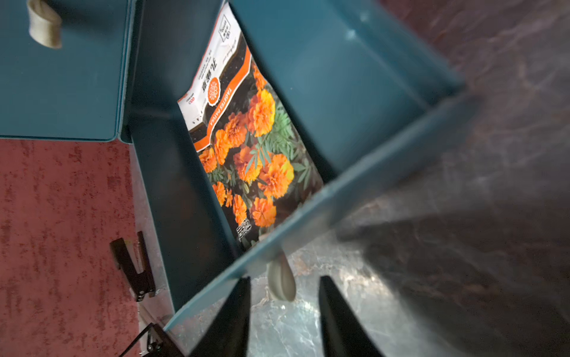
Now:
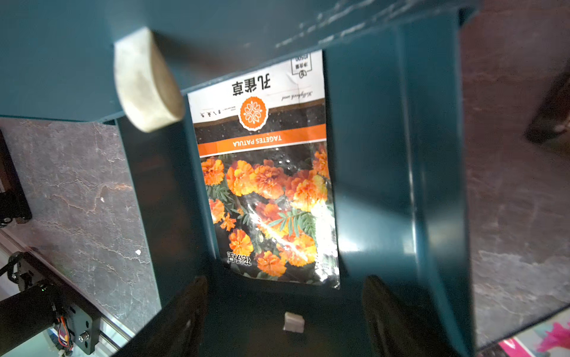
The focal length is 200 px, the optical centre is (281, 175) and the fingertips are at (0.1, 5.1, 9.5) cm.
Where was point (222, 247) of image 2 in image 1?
[232, 227]
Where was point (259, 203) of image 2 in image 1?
[235, 156]
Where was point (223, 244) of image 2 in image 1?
[232, 223]
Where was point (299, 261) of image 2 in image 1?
[281, 188]
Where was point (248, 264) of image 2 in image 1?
[249, 226]
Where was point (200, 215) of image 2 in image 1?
[214, 208]
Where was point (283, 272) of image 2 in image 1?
[274, 214]
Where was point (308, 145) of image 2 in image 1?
[248, 76]
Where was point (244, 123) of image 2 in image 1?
[211, 103]
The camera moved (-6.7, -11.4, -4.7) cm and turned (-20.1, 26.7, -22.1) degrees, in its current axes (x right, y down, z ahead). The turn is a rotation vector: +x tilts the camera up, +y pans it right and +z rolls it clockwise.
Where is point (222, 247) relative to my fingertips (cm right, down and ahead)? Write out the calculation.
Match in image 1: (232, 227)
Lens distortion: small
Without the rotation = (232, 227) rotated by (20.1, -26.7, 22.1) degrees = (106, 110)
Parallax in y = 110 - 247 = -137 px
Pixels from centre = 110 - 175 = -65 px
Depth = (focal length * move down - pixels from centre * move ahead) / parallax = (200 * (-11.4) - (-65) * (-4.7)) / (-137) = (-2280 - 305.5) / (-137) = -2585.5 / (-137) = 18.9 cm
Right of the camera: about -5.6 cm
Down from the camera: about 6.4 cm
From the fingertips = (right, down, depth) - fingertips = (-5.6, 6.4, 18.9) - (0.1, 5.1, 9.5) = (-5.7, 1.3, 9.4) cm
Is that point where the fingertips would close? no
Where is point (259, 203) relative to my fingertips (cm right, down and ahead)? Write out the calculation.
Match in image 1: (235, 156)
Lens distortion: small
Without the rotation = (235, 156) rotated by (20.1, -26.7, 22.1) degrees = (135, 16)
Parallax in y = 16 - 203 = -187 px
Pixels from centre = 16 - 175 = -159 px
Depth = (focal length * move down - pixels from centre * move ahead) / parallax = (200 * (-11.4) - (-159) * (-4.7)) / (-187) = (-2280 - 747.3) / (-187) = -3027.3 / (-187) = 16.2 cm
Right of the camera = (x - centre x) * depth / focal length = (259 - 281) * 16.2 / 200 = -1.8 cm
Down from the camera = (y - centre y) * depth / focal length = (203 - 175) * 16.2 / 200 = 2.3 cm
From the fingertips = (right, down, depth) - fingertips = (-1.8, 2.3, 16.2) - (0.1, 5.1, 9.5) = (-1.9, -2.8, 6.7) cm
Is that point where the fingertips would close? no
